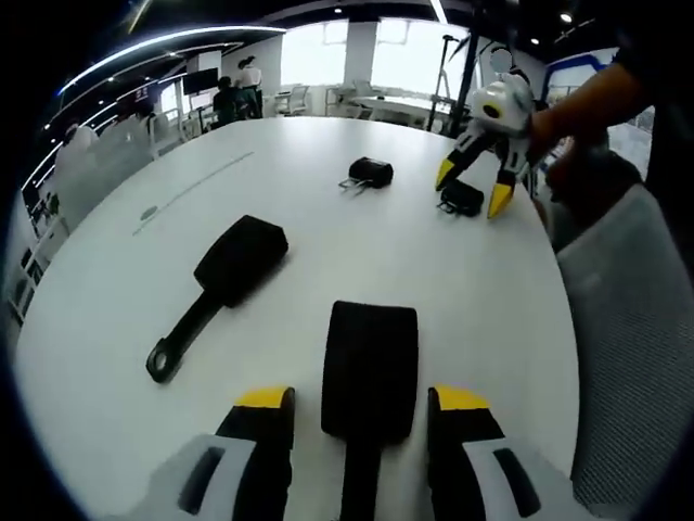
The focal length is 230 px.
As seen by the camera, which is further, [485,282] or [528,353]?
[485,282]

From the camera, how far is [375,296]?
171 millimetres

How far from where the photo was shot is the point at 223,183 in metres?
0.293

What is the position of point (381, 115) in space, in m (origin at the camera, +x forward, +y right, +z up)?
(1.767, 0.229, 1.530)

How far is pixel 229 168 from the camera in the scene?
0.334m

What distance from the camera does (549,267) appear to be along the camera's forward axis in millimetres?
209

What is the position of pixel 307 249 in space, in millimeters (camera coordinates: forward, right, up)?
(201, -44, 26)

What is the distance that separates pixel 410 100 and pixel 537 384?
262.0 centimetres

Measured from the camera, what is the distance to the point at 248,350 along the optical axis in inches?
5.36

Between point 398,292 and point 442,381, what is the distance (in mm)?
75

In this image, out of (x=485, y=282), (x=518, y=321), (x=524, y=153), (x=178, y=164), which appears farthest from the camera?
(x=178, y=164)

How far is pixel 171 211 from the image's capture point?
0.247 metres

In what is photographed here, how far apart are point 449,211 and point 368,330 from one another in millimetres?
206

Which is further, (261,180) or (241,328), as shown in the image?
(261,180)

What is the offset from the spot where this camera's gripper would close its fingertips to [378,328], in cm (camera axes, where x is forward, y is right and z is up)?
(0.3, 0.8, 3.2)

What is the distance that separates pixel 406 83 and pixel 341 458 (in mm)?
4648

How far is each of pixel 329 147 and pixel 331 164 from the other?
0.099 m

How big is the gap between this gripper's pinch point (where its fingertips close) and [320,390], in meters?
0.028

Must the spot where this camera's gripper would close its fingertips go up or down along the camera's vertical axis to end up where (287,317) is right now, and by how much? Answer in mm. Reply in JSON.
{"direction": "up", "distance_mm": 31}

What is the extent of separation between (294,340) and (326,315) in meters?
0.029

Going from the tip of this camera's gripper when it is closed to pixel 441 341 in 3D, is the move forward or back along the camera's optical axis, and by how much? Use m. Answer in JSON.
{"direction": "forward", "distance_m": 0.033}

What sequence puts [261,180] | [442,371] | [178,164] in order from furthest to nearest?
[178,164], [261,180], [442,371]

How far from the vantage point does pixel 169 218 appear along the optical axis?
0.234 metres

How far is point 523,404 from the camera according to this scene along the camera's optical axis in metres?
0.113

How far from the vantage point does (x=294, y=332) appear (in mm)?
148

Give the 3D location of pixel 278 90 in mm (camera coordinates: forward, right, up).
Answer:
(3128, -1516, 3600)

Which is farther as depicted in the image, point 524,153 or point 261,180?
point 261,180
